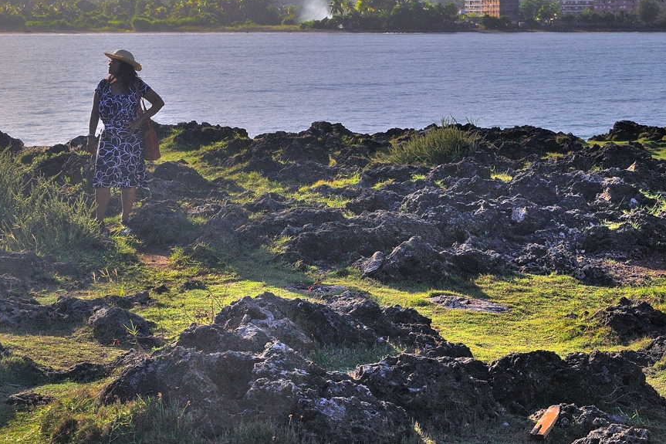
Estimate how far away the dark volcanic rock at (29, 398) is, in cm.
469.5
